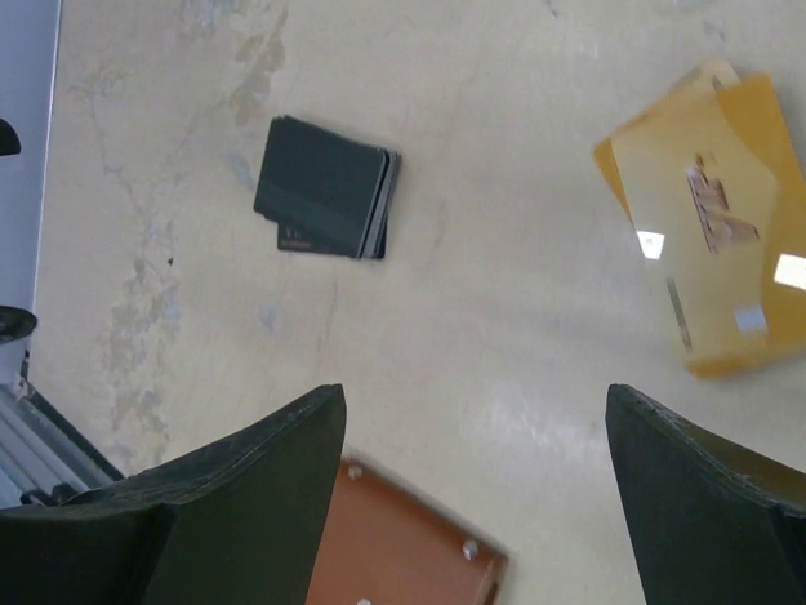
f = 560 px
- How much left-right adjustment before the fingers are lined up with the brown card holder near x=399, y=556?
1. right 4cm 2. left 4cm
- 2
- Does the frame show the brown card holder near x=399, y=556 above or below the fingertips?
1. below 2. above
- 1
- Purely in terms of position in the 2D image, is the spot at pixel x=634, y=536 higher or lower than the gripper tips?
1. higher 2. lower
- 2
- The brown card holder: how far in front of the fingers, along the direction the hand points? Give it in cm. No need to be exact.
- 1cm
